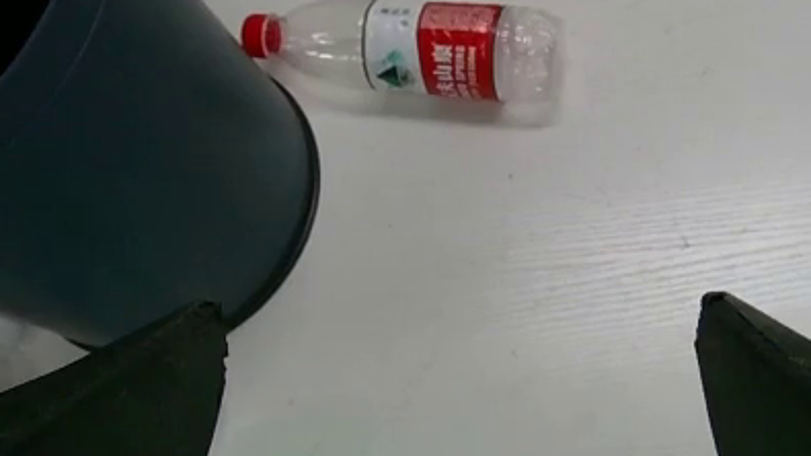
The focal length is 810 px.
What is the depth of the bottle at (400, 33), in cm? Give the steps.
Physical size ≈ 5.8 cm
Opposite edges: (397, 90), (403, 1)
Size in pixels = √((403 - 397)² + (90 - 1)²) = 89 px
Distance = focal length × physical size / size in pixels = 810 × 5.8 / 89 = 52.8 cm
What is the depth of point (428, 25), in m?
0.52
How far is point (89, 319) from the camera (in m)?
0.46
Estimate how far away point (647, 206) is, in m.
0.52
